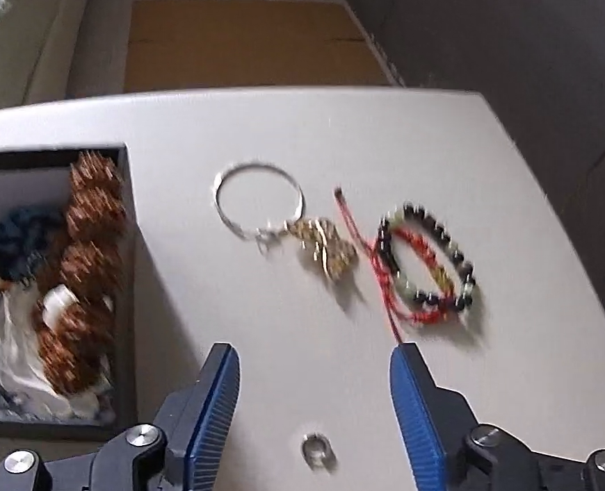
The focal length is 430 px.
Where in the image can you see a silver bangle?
(259, 198)

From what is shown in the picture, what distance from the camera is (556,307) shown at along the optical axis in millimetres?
240

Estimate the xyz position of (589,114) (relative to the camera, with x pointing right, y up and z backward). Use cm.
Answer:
(45.1, 20.6, -54.3)

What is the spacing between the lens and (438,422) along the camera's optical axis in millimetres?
80

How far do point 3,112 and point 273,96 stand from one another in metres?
0.191

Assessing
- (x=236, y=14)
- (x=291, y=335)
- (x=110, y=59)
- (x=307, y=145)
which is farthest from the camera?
(x=236, y=14)

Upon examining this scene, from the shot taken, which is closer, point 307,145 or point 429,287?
point 429,287

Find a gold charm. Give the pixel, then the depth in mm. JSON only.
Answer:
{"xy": [328, 246], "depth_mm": 225}

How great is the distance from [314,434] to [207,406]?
105 mm

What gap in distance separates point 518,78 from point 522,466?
78.9 centimetres

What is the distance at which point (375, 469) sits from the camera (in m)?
0.173

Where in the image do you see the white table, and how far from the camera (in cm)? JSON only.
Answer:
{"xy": [483, 177], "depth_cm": 28.4}

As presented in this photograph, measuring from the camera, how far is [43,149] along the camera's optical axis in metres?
0.155

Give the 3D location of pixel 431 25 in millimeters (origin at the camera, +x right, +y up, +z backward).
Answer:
(303, 521, -885)

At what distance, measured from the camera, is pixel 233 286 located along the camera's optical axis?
0.679 feet

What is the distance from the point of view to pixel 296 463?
16.9cm

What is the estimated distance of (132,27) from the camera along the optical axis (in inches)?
38.46

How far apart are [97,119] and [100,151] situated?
0.331 feet

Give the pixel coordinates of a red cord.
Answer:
[365,246]

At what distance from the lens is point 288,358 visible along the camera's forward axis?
194mm

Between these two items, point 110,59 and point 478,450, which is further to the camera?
point 110,59

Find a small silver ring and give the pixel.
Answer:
(318, 452)
